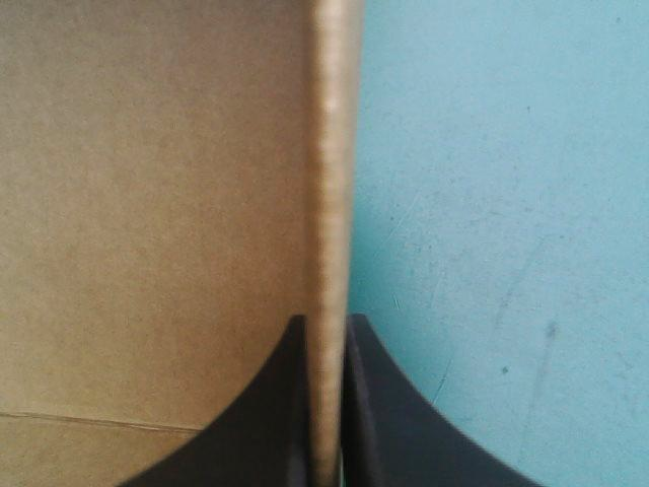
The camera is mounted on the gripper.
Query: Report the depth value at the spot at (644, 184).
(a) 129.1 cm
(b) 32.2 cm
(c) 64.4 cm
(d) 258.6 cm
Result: b
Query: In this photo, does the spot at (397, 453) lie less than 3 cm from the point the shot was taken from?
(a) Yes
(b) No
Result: b
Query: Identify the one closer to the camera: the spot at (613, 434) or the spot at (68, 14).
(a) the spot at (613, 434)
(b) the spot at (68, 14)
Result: b
